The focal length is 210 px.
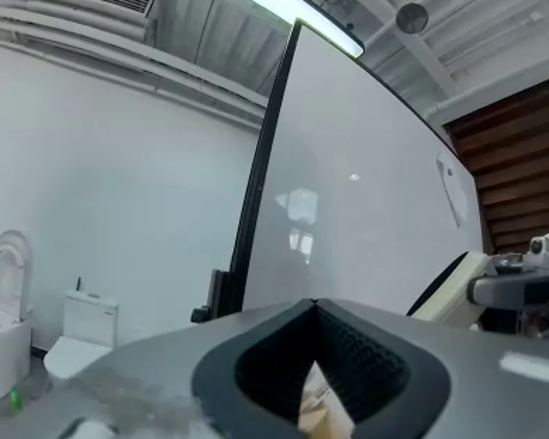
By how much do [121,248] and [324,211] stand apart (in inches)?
70.30

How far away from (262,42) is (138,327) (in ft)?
8.181

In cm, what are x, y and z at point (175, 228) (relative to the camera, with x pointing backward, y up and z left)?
(-175.0, -8.9, 83.3)

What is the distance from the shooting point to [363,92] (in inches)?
16.95

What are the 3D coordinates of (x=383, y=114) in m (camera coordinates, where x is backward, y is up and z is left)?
(-0.456, 0.268, -0.278)

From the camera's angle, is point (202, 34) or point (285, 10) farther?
point (202, 34)

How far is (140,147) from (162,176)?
1.090ft

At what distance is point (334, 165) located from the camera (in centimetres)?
35.7

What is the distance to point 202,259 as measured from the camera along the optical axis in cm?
182.7

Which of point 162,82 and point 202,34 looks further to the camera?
point 162,82

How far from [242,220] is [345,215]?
0.182 meters

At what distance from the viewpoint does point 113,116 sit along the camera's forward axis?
60.87 inches

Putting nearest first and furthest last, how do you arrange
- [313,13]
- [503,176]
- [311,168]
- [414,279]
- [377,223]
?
[311,168] → [377,223] → [414,279] → [313,13] → [503,176]

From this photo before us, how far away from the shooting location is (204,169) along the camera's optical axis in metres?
1.901

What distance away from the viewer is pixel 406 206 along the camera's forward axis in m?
0.449

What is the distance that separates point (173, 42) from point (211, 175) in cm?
128.8

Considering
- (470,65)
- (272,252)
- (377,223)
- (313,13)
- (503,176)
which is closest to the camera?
(272,252)

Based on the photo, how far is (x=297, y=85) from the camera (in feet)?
1.119

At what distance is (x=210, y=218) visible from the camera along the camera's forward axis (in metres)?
1.894

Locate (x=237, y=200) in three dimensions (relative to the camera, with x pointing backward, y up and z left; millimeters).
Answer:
(-2026, 177, 357)

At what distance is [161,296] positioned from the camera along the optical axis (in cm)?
164.4

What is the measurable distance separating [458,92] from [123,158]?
295.5cm

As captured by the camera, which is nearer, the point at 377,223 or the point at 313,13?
the point at 377,223
